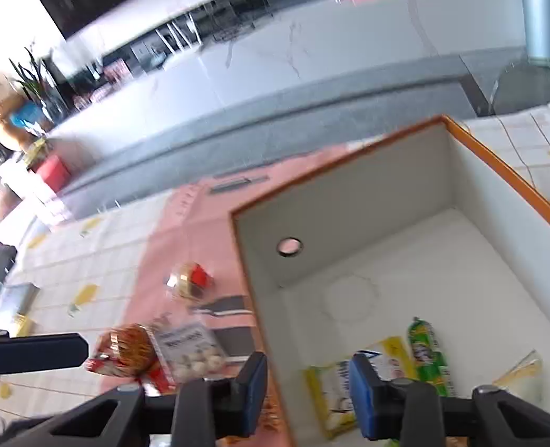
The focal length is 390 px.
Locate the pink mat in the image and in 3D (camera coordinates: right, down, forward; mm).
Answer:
[210, 241], at (-82, 22, 502)

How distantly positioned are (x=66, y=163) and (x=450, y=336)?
2.367 metres

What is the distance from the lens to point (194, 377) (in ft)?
1.132

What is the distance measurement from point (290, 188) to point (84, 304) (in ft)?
1.289

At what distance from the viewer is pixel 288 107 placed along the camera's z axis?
156.9 cm

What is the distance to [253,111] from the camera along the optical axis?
5.463 feet

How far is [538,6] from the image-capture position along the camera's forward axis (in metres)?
1.024

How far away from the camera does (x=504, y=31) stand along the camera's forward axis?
1.289 m

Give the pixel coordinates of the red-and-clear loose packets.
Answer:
(157, 355)

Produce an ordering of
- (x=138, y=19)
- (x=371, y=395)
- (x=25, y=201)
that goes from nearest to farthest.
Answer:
(x=371, y=395)
(x=138, y=19)
(x=25, y=201)

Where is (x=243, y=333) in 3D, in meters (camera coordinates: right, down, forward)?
(-0.032, 0.110, 0.386)

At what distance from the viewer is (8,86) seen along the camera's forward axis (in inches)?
78.55

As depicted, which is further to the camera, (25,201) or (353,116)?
(25,201)

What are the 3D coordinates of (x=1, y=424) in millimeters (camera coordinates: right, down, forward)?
(-425, 282, 433)

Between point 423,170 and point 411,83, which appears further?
point 411,83

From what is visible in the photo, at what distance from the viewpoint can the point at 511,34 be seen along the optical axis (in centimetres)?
128.7

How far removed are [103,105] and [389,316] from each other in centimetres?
192.1

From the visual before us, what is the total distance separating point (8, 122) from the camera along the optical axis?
6.424 feet

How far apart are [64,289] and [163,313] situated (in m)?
0.260
